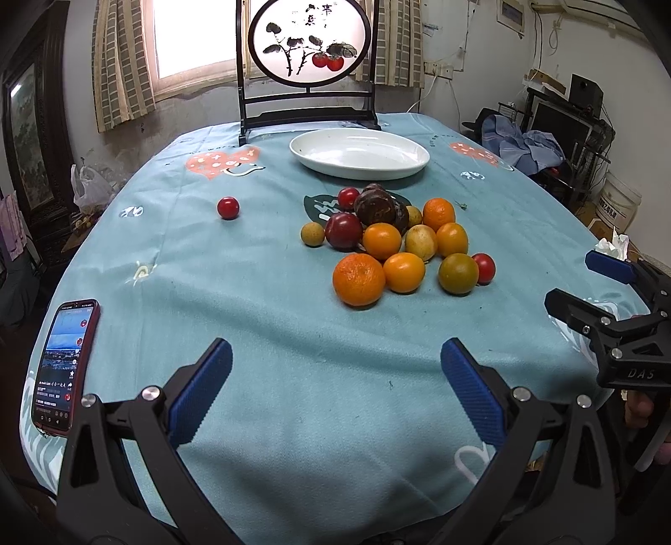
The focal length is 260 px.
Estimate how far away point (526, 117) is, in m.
1.10
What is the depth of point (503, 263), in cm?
25.7
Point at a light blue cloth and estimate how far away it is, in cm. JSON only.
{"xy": [334, 432], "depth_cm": 13.6}
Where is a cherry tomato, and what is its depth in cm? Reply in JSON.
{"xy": [485, 263], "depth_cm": 22.7}
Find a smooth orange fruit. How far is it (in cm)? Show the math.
Position in the image: (357, 275)
Edge pixels: (332, 279), (385, 279)
Apparent size = 385 - 332 = 53 px
Actual size ≈ 4.3 cm
Depth = focal length × actual size / apparent size = 260 × 4.3 / 53 = 21.1 cm
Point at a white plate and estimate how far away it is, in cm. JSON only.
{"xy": [355, 154], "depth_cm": 47.3}
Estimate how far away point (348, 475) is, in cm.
11.3
